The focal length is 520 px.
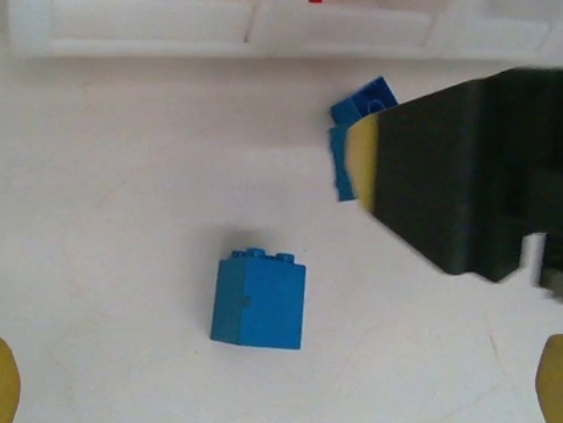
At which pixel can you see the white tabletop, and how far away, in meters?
[41,224], 0.222 meters

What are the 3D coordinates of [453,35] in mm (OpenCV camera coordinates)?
(105, -108, 314)

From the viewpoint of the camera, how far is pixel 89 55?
0.702 feet

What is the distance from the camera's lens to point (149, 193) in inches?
9.75

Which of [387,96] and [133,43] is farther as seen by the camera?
[387,96]

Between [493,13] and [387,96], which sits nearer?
[387,96]

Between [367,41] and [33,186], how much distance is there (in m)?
0.186

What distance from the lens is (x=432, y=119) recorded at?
6.09 inches

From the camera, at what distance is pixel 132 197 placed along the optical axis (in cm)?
24.3

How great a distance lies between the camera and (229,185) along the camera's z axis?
269mm

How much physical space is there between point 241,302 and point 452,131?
12.4 cm

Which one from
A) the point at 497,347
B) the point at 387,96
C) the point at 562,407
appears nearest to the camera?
the point at 562,407

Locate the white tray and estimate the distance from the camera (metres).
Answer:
[148, 21], 0.216 metres

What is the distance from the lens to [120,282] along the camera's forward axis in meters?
0.236

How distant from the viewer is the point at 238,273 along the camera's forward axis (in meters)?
0.241

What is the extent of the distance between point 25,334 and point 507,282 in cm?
30.3

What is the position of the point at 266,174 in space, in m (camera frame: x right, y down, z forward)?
(-0.008, -0.020, 0.282)

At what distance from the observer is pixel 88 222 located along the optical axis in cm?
23.2

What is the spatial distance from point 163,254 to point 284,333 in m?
0.067
